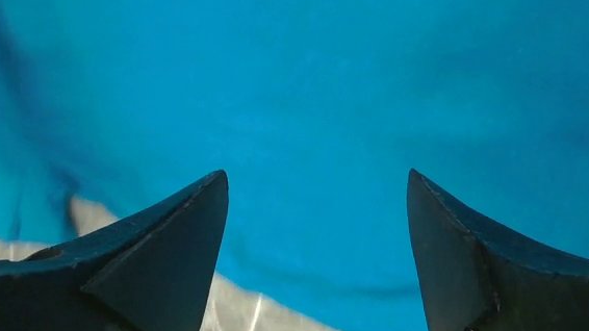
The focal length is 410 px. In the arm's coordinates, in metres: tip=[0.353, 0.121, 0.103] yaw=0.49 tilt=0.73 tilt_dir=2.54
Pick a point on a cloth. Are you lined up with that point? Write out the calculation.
Cloth: at (317, 40)
Going straight down, the gripper lands at: (388, 125)
Error right in the picture ≈ -0.044 m
Error up in the picture ≈ 0.049 m
Picture right, in the arm's axes = (cos(yaw), sin(yaw)) = (cos(0.49), sin(0.49)) = (0.882, 0.471)
Picture up, in the arm's axes = (-sin(yaw), cos(yaw)) = (-0.471, 0.882)
Move = error right × picture right + error up × picture up = -0.044 × (0.882, 0.471) + 0.049 × (-0.471, 0.882) = (-0.062, 0.022) m
Target = tip + move = (0.353, 0.121) + (-0.062, 0.022) = (0.291, 0.143) m
Length of the move = √((-0.062)² + 0.022²) = 0.066 m
Lined up (within 0.02 m)? 0.066 ≥ 0.02, so no
